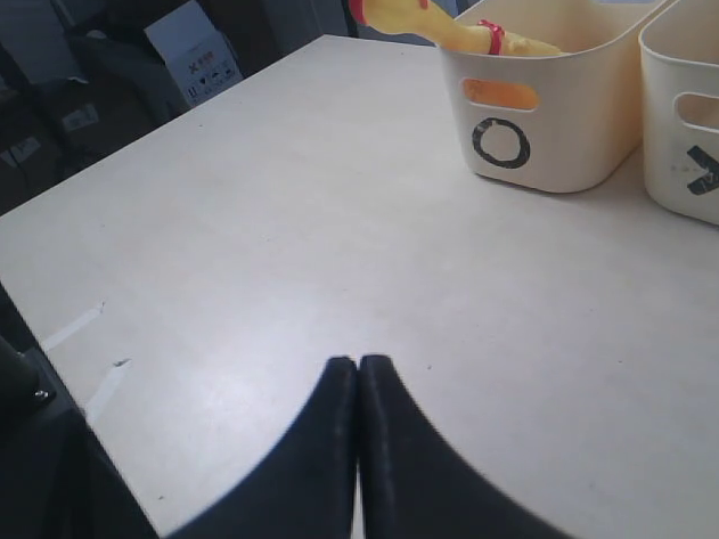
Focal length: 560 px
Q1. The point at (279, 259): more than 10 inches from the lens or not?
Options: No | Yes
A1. Yes

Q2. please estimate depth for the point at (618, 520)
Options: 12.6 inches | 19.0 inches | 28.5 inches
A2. 12.6 inches

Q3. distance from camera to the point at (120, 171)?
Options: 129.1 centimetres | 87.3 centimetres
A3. 87.3 centimetres

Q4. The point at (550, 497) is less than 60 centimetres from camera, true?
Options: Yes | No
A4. Yes

